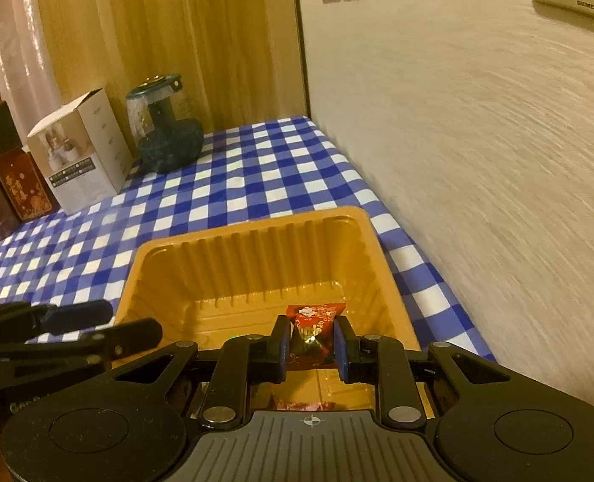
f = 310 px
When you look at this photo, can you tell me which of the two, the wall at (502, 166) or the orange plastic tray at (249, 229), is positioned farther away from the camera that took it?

The orange plastic tray is further.

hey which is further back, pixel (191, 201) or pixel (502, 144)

Pixel (191, 201), it's more distant.

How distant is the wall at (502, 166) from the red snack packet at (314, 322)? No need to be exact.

The distance is about 16 centimetres.

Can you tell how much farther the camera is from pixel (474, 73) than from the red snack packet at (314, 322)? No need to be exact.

Estimated 3 centimetres.

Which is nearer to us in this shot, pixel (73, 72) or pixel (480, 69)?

Pixel (480, 69) is the nearer one.

